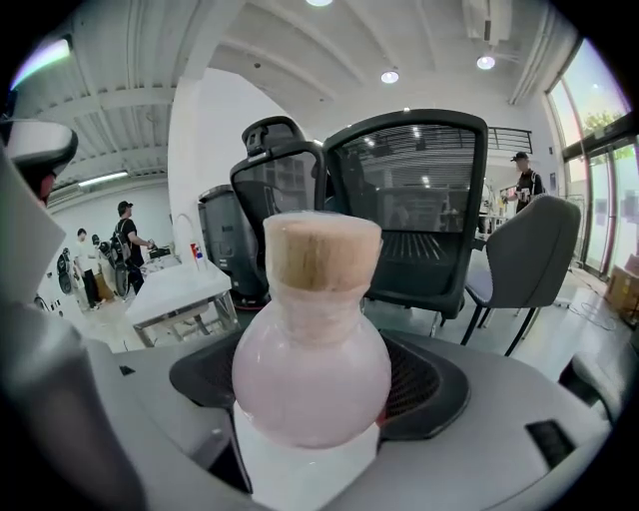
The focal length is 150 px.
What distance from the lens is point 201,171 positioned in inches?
43.96

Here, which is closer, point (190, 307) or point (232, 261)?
point (190, 307)

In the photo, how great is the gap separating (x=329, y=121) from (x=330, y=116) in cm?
19.3

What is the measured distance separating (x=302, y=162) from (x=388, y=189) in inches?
12.99

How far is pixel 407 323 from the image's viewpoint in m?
0.898

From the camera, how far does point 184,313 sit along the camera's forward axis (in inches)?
18.59

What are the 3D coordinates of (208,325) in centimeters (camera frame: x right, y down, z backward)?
(-96.9, 60.8, -105.6)

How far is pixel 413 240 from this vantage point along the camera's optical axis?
1.445 ft

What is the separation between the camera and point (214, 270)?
687 mm

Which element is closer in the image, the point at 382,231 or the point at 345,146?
the point at 345,146

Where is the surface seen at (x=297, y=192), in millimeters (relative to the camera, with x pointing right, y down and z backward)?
(-96, -264, -591)

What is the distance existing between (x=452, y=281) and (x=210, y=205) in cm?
155.5

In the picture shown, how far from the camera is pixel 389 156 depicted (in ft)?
1.110

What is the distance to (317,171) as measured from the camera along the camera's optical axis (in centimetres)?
51.2

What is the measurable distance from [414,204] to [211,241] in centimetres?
144.3

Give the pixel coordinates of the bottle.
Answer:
(312, 340)

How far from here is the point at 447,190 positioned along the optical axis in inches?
12.42

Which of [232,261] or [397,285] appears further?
[232,261]
